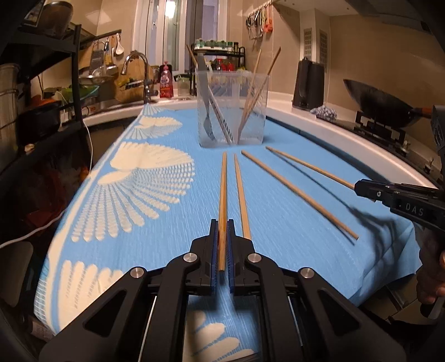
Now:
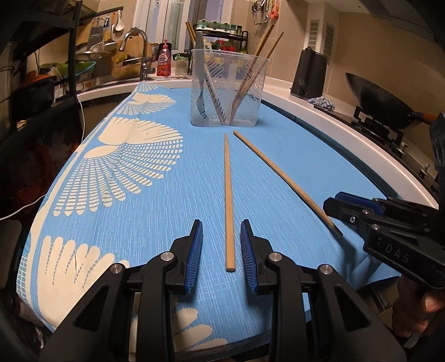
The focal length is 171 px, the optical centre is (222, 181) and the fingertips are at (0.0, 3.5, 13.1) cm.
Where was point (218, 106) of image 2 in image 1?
[225, 127]
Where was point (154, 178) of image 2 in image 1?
[171, 203]
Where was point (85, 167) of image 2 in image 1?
[100, 192]
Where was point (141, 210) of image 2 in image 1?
[162, 235]
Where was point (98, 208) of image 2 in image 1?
[118, 234]
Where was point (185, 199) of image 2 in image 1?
[203, 221]
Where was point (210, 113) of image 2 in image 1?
[218, 134]
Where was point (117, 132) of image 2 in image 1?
[128, 157]
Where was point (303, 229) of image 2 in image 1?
[317, 240]
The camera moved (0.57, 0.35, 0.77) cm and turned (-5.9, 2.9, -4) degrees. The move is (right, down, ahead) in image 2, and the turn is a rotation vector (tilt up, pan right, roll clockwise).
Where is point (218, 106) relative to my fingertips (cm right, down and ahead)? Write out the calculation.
In image 1: (225, 127)
Lens distortion: small
Corrected for the turn = (225, 127) rotated by (5.9, -2.9, 4) degrees = (221, 107)
Parallax in x = 221 - 218 = 3 px, too small to triangulate
Estimated depth ≈ 31.0 cm
Right of the camera ≈ -0.8 cm
Down from the camera ≈ -14.4 cm
Offset = (right, down, depth) - fingertips = (-0.8, -14.4, 31.0) - (0.0, 3.5, 13.1) = (-0.8, -17.9, 17.9) cm
Is that point where the fingertips would close? no
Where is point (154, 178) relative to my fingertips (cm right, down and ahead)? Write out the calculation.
In image 1: (171, 203)
Lens distortion: small
Corrected for the turn = (171, 203) rotated by (5.9, -2.9, 4) degrees = (161, 182)
Parallax in x = 161 - 154 = 7 px, too small to triangulate
Estimated depth ≈ 17.7 cm
Right of the camera ≈ -7.4 cm
Down from the camera ≈ -0.3 cm
Offset = (right, down, depth) - fingertips = (-7.4, -0.3, 17.7) - (0.0, 3.5, 13.1) = (-7.4, -3.8, 4.6) cm
Is that point where the fingertips would close? no
